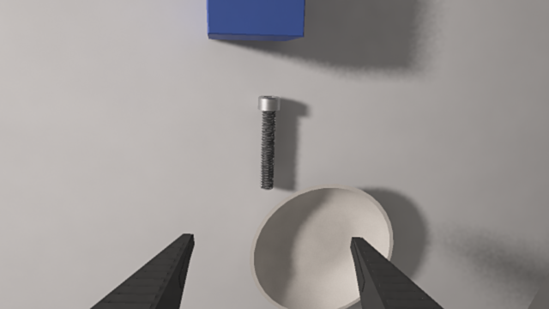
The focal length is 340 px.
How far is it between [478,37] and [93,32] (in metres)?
0.27

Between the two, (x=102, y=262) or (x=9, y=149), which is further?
(x=102, y=262)

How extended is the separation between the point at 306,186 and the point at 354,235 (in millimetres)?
60

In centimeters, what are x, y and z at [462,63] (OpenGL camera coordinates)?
(14.3, 6.9, -25.8)

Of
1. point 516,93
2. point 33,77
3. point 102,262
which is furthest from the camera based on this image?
point 516,93

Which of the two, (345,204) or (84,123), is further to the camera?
(345,204)

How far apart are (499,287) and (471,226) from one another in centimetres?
8.2

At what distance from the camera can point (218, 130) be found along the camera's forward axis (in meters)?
0.24

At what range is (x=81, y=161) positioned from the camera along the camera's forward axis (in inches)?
9.08

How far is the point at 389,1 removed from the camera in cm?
23.6

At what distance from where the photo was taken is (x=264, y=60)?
233mm

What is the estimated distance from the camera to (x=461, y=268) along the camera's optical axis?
31.3 cm

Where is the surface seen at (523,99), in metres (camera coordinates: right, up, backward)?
(0.202, 0.045, -0.276)

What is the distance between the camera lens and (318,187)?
0.789 ft

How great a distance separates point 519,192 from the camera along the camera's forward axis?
0.987 ft

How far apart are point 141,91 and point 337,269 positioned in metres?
0.21

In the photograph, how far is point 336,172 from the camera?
26.5 centimetres

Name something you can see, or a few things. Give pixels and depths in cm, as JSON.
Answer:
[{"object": "bowl", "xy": [316, 246], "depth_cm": 27.6}, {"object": "bolt", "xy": [268, 138], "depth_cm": 23.6}]
